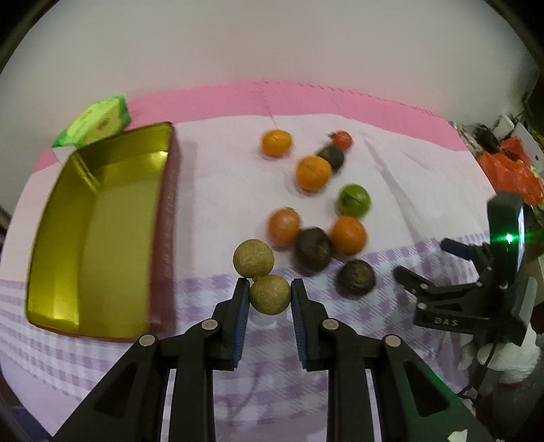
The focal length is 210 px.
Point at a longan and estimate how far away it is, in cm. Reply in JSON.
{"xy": [269, 293], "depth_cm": 10.7}
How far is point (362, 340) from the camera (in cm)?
6.9
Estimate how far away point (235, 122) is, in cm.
28.7
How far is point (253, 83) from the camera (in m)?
0.359
